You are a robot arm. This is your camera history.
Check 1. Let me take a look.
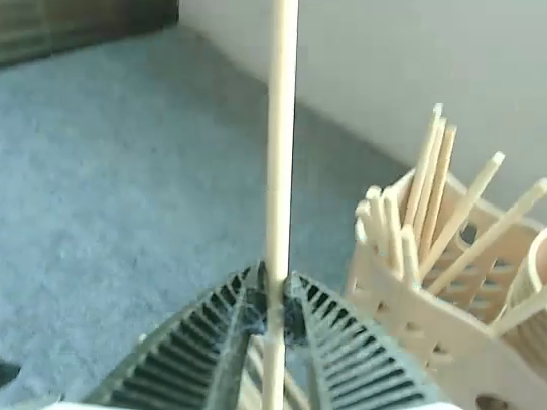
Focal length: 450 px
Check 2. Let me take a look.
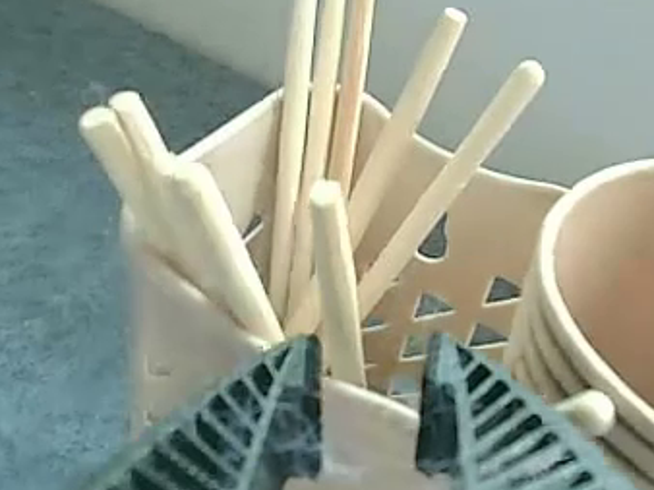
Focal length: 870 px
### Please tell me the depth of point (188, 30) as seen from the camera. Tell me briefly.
Looks like 20.0 inches.

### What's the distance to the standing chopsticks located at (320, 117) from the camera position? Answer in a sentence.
It's 7.5 inches away.

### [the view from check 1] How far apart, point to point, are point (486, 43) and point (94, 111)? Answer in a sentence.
It's about 16.9 inches.

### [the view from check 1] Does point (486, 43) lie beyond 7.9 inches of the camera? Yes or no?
yes

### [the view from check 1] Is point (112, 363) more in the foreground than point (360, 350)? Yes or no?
no

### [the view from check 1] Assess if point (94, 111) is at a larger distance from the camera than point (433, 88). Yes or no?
yes

